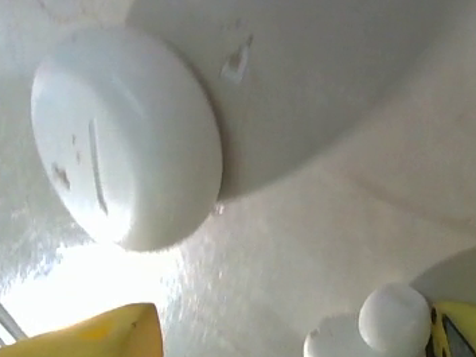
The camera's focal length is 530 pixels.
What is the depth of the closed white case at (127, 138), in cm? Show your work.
Actual size ≈ 4.7 cm
Edge pixels: (91, 28), (164, 247)
Size in the image = √((164 - 91)² + (247 - 28)²) = 231 px
Depth = focal length · actual size / size in the image = 530 · 4.7 / 231 = 10.8 cm
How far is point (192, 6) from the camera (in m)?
0.10
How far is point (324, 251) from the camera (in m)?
0.10
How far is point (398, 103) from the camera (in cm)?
8.4
